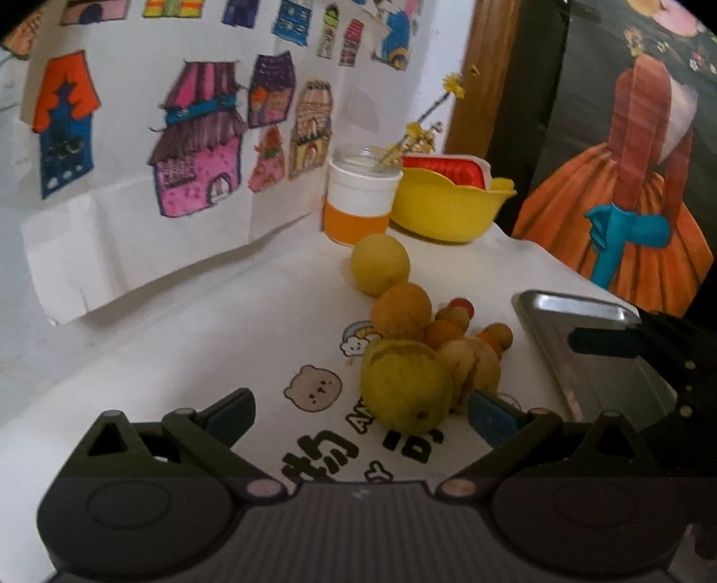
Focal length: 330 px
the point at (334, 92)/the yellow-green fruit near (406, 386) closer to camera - The yellow-green fruit near (406, 386).
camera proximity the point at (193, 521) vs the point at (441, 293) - The point at (193, 521).
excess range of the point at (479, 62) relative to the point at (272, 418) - 9.2 inches.
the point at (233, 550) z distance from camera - 1.6 inches.
